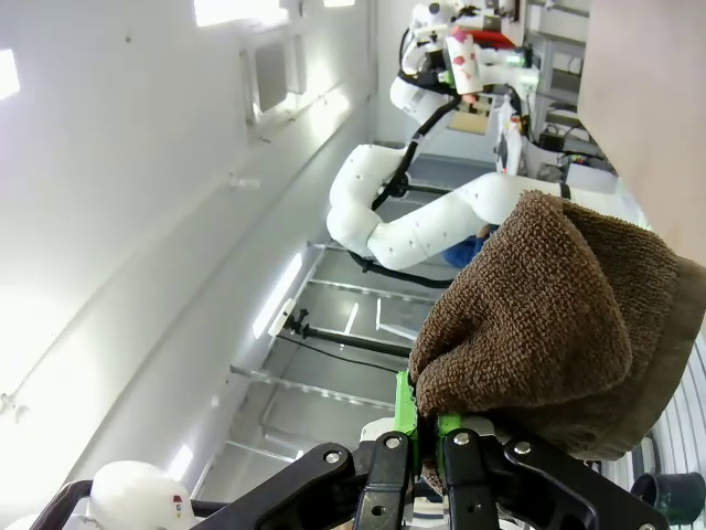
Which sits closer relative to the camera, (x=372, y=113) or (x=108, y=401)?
(x=108, y=401)

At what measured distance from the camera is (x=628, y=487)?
1.680 feet

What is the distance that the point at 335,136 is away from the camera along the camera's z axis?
4247mm

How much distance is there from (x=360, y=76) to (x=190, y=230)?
3.49 m

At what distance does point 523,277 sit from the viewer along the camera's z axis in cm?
10.0

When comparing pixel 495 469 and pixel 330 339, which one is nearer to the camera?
pixel 495 469

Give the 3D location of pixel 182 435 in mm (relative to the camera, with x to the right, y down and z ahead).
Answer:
(-1105, 1065, 2420)

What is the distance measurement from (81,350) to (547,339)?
6.488 feet

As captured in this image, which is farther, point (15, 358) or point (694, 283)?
point (15, 358)

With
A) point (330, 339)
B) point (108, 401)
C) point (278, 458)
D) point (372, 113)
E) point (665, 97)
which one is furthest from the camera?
point (372, 113)

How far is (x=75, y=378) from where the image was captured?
1539mm

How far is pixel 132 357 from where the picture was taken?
1927mm

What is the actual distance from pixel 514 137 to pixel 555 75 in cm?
47.6

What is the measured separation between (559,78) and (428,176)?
11.641 feet

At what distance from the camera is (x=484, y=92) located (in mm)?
2230

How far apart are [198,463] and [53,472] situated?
1330 millimetres

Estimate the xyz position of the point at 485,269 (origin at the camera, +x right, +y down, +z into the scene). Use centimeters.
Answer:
(3.9, -0.2, 10.8)

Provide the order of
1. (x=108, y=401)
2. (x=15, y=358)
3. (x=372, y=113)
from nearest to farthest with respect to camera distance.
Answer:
(x=15, y=358)
(x=108, y=401)
(x=372, y=113)

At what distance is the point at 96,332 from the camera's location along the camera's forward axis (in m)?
1.65

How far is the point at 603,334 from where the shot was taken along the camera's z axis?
91mm

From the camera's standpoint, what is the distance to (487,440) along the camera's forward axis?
3.84 inches

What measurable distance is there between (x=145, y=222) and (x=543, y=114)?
213.9 centimetres

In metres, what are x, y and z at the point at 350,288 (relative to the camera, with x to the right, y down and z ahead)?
(0.034, 0.104, 3.679)
